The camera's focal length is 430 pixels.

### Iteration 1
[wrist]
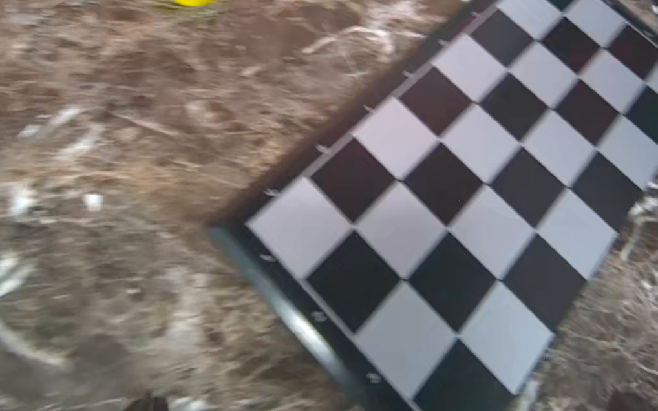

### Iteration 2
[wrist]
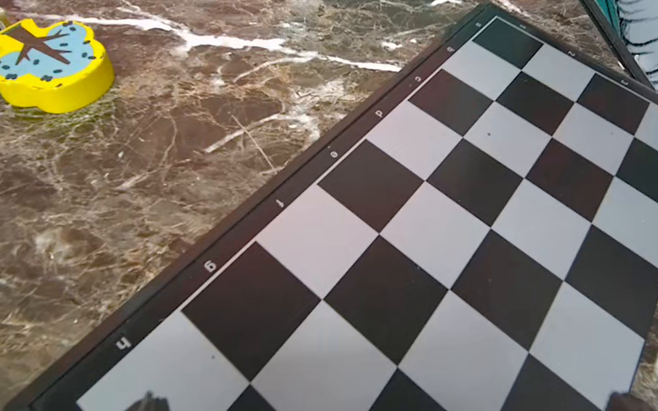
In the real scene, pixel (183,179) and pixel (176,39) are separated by 0.096 metres, point to point.
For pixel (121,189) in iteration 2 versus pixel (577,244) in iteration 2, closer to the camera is pixel (577,244) in iteration 2.
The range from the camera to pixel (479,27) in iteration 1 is 0.246 metres.
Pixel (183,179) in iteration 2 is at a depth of 0.209 metres.
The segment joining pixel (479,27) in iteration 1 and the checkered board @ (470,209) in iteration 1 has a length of 0.110 metres.
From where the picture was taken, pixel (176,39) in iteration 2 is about 0.259 metres away.
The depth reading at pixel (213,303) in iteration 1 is 0.215 metres.
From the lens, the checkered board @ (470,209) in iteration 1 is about 0.207 metres away.
